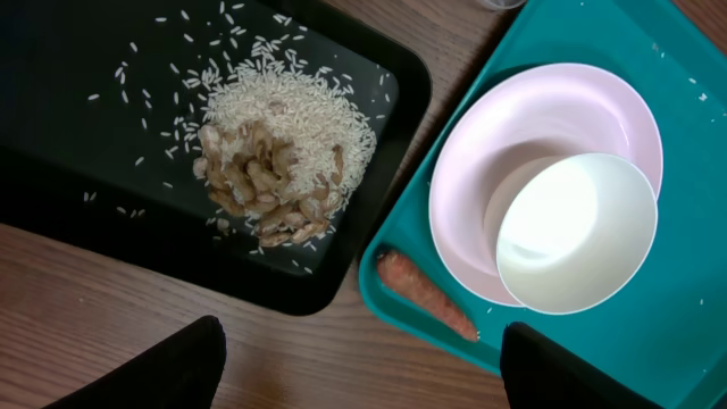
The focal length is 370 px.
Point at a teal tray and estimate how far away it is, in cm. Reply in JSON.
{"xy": [650, 336], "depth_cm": 35.6}
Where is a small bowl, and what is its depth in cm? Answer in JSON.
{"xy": [579, 222], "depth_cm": 29.4}
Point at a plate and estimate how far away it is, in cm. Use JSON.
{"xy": [563, 109], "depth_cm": 26.9}
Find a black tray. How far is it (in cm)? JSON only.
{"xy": [76, 140], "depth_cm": 23.4}
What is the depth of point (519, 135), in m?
0.27
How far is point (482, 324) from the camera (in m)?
0.32
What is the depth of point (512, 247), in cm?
29.6
